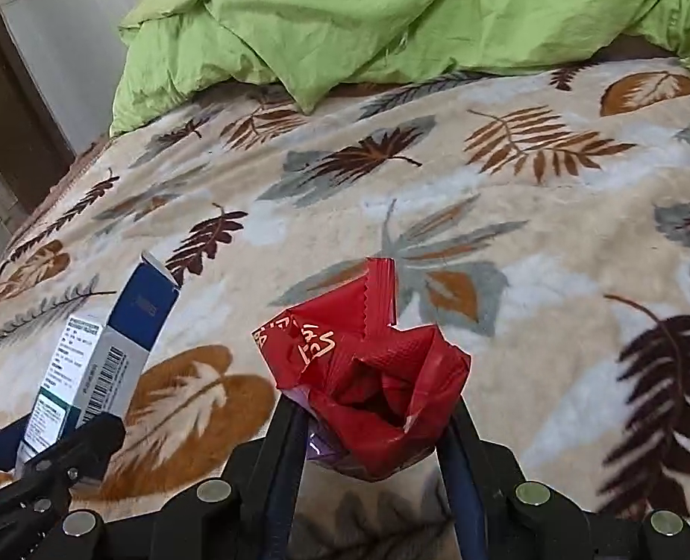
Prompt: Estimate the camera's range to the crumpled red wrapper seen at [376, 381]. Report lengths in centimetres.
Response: 11.1

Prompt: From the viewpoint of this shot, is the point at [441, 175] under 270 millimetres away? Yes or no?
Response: No.

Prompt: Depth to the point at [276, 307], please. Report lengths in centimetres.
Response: 31.9

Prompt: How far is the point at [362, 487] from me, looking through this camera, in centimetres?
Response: 20.2

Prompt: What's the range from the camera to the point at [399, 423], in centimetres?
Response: 10.7

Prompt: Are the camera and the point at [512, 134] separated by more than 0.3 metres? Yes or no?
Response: Yes.

